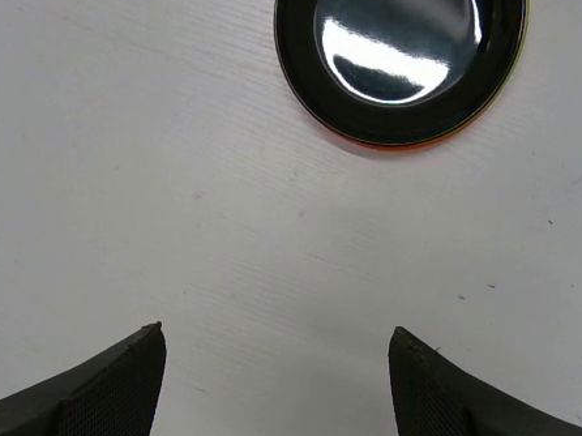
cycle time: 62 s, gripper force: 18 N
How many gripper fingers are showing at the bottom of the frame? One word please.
Two

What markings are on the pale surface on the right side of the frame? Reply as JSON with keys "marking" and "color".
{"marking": "small scattered specks", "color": "dark"}

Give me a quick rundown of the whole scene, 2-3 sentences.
A glossy black round dish with a reddish-orange edge sits at the top of the view, cut off by the frame. It rests on a pale, whitish surface with a few small dark specks and marks. Two dark gripper fingers poke in from the bottom corners, and nothing is between them.

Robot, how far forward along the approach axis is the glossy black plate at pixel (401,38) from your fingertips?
24.4cm.

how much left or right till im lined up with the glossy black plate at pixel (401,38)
Right 7.2cm.

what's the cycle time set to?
62 s

